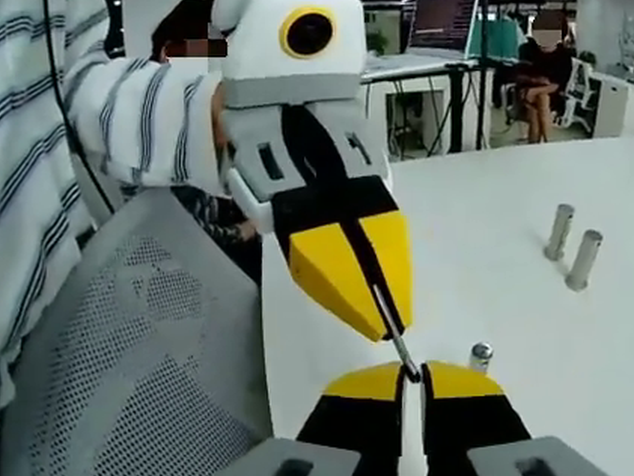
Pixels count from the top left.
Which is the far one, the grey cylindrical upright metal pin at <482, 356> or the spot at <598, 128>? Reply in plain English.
Looks like the spot at <598, 128>.
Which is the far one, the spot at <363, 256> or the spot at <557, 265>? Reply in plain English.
Looks like the spot at <557, 265>.
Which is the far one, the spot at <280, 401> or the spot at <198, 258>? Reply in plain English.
Looks like the spot at <198, 258>.
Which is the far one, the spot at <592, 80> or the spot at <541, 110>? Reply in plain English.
Looks like the spot at <592, 80>.
